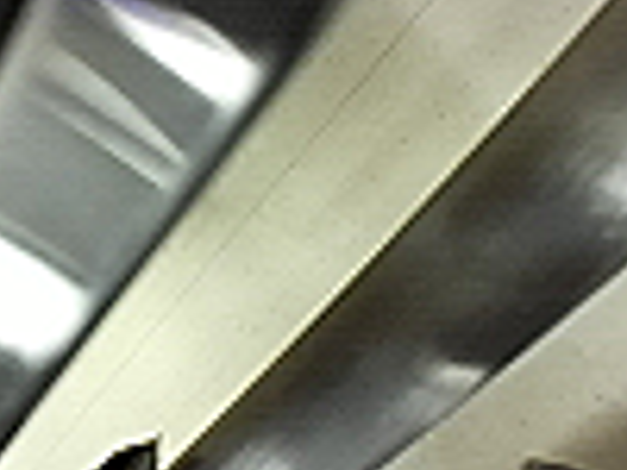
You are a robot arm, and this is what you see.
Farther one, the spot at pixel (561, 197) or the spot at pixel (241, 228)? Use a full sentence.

Ranking the spot at pixel (561, 197) and the spot at pixel (241, 228) by depth, the farther comes out as the spot at pixel (241, 228).

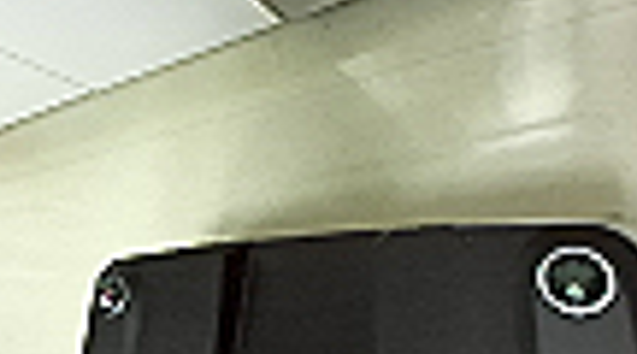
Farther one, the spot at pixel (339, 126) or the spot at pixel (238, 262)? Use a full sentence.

Ranking the spot at pixel (339, 126) and the spot at pixel (238, 262) by depth, the farther comes out as the spot at pixel (339, 126).

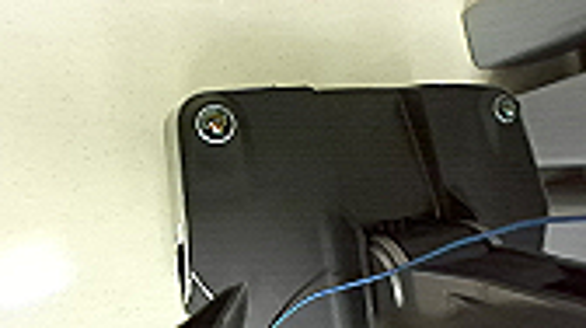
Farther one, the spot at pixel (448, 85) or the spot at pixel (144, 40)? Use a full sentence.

Ranking the spot at pixel (448, 85) and the spot at pixel (144, 40) by depth, the farther comes out as the spot at pixel (144, 40).

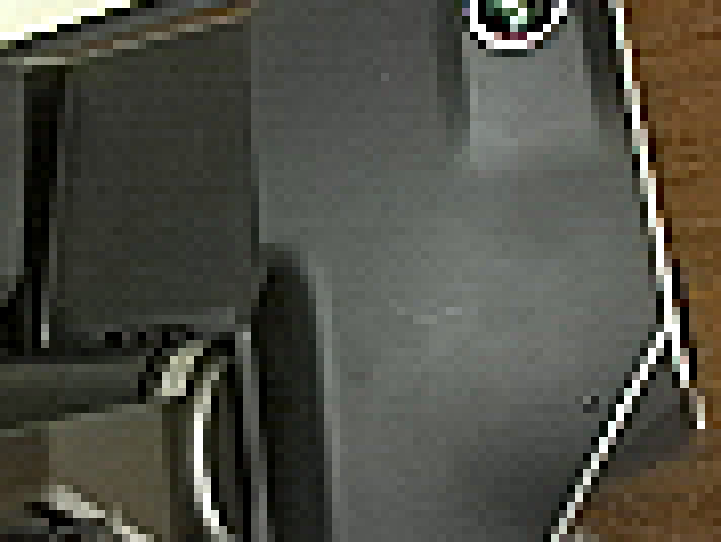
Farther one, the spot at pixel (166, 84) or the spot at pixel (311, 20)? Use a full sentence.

Ranking the spot at pixel (166, 84) and the spot at pixel (311, 20) by depth, the farther comes out as the spot at pixel (166, 84).

